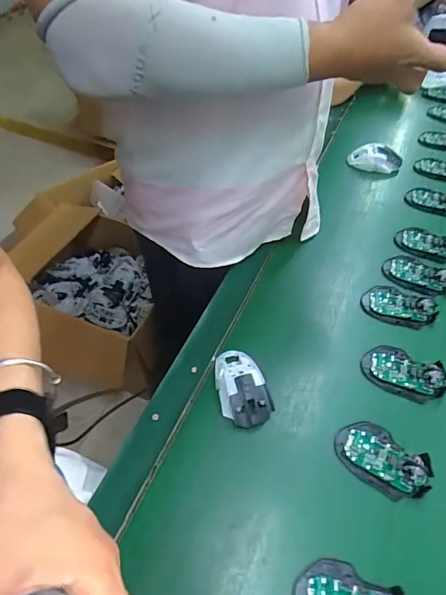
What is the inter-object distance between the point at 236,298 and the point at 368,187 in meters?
0.422

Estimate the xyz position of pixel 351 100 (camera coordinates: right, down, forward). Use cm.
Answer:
(35.4, -54.3, 109.6)

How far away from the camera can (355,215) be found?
2.651ft

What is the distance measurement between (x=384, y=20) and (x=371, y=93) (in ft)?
2.532

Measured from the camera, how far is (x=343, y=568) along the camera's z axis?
436mm

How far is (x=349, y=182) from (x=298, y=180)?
0.970ft

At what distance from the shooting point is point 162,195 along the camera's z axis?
2.037 feet

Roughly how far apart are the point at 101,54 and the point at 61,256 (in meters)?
1.250

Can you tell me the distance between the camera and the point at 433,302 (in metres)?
0.646

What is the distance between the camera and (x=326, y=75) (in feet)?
1.438

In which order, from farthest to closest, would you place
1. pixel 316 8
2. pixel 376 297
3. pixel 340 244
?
pixel 340 244
pixel 376 297
pixel 316 8

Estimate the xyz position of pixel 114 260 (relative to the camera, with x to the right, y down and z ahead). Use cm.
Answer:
(-35.7, -12.1, 130.7)

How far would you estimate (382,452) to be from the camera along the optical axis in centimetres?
50.9

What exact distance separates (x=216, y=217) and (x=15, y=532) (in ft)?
1.633

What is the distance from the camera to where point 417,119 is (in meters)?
1.055

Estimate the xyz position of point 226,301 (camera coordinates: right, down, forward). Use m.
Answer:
(0.006, 0.007, 0.672)

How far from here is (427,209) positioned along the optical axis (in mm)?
819

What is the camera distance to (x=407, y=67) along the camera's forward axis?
44.2cm

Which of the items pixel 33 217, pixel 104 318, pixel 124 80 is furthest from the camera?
pixel 33 217

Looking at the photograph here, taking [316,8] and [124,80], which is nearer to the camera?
[124,80]

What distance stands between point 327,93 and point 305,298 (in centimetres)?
30.7

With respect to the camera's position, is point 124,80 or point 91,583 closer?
point 91,583

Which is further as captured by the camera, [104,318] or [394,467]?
[104,318]
